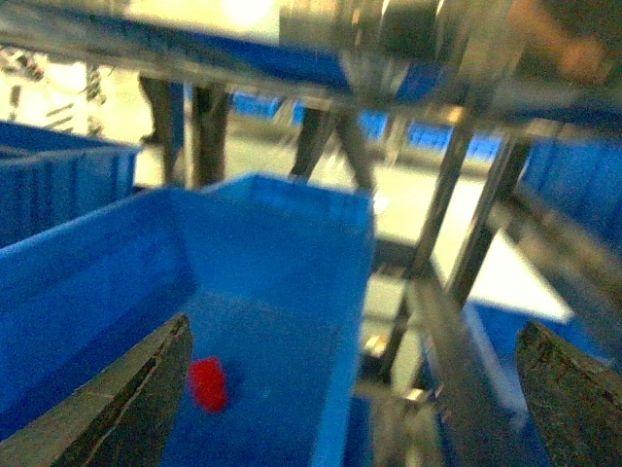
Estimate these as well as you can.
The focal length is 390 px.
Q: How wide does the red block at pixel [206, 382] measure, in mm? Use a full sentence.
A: The estimated width of the red block at pixel [206, 382] is 42 millimeters.
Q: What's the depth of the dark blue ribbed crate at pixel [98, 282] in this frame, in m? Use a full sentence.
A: Along the camera's viewing axis, the dark blue ribbed crate at pixel [98, 282] is 0.469 meters out.
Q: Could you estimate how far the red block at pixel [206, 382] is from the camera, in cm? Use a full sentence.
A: In this image, the depth of the red block at pixel [206, 382] is roughly 42.7 centimeters.
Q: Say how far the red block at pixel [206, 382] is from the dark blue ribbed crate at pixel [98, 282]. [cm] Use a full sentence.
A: Taking depth into account, the red block at pixel [206, 382] and the dark blue ribbed crate at pixel [98, 282] are 18.3 centimeters apart.
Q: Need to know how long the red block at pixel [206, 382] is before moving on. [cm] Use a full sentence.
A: Along its longest axis, the red block at pixel [206, 382] measures 5.9 centimeters.
